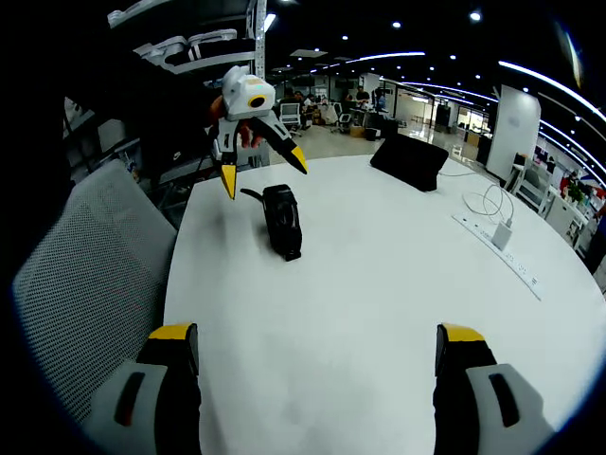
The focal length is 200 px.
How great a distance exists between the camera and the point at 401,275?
0.263 metres

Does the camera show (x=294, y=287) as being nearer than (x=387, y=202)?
Yes

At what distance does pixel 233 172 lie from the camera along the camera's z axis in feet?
0.919

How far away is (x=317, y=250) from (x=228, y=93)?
27.8cm

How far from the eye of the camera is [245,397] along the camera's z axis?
138 millimetres

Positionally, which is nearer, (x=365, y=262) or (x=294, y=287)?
(x=294, y=287)

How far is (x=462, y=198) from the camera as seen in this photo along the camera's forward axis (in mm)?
468

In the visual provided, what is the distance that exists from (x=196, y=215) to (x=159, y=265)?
15.5 centimetres

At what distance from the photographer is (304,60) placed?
14.838 feet

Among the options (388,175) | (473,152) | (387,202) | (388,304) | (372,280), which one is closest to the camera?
(388,304)

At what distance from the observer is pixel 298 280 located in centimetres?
26.1

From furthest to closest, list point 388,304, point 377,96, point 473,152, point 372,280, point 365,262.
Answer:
point 377,96
point 473,152
point 365,262
point 372,280
point 388,304

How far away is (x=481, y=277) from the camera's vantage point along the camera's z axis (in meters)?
0.245

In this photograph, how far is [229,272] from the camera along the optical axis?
0.882 feet

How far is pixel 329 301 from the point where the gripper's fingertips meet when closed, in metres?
0.112

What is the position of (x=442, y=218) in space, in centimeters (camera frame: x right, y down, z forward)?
(29.6, -3.3, 38.1)

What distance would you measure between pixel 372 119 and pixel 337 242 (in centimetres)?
493.2

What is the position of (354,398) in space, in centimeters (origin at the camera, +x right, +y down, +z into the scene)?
(4.2, 15.7, 14.0)

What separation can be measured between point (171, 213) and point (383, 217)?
140.2cm

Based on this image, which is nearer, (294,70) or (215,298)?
(215,298)

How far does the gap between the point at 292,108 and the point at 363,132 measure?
67.31 inches

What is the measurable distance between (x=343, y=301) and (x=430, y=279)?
13.9 centimetres

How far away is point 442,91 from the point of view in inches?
159.58

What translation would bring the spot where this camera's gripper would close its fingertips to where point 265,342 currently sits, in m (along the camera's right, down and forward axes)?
(-0.052, 0.056, 0.065)

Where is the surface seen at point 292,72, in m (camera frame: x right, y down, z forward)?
(-0.571, -4.964, 4.747)

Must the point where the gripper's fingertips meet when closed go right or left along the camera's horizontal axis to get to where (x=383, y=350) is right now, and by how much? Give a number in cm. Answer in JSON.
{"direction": "right", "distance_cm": 7.4}

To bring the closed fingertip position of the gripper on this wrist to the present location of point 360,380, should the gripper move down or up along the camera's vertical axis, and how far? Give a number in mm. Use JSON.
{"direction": "down", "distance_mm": 83}
